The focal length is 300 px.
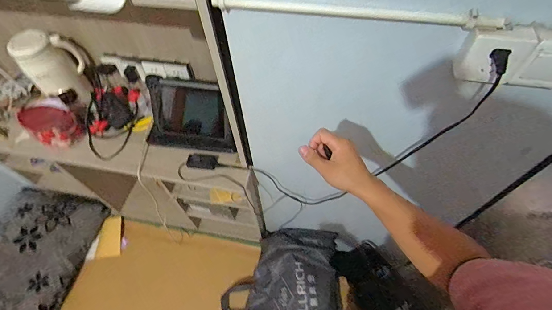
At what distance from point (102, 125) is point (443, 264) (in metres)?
1.175

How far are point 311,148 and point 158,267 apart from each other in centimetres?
153.9

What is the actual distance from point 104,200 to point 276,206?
3.099 ft

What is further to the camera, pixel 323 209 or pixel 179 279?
pixel 179 279

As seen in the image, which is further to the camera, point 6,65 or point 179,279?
point 179,279

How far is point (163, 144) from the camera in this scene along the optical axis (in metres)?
1.066

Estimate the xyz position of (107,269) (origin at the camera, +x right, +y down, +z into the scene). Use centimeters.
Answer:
(-91.7, 62.1, 161.5)

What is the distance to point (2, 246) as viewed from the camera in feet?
4.771

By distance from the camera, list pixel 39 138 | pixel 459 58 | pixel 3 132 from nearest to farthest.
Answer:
pixel 459 58 < pixel 39 138 < pixel 3 132

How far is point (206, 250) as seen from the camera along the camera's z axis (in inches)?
66.96

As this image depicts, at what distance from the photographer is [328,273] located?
142.8cm

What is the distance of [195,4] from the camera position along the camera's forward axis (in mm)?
538

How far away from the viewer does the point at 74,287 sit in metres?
1.533

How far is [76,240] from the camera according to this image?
1.580 metres

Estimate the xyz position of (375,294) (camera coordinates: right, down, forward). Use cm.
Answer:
(47.1, 65.8, 140.5)

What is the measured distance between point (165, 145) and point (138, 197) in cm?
81.2

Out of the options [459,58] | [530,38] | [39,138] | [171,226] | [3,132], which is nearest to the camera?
[530,38]

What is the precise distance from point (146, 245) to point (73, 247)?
0.352 m

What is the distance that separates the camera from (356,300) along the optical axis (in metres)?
1.439

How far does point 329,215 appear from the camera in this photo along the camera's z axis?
142.1 centimetres

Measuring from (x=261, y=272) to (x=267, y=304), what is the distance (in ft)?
0.472

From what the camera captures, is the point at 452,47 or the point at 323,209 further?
the point at 323,209

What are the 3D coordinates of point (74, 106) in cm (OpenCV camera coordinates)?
(-77.7, -18.8, 114.7)
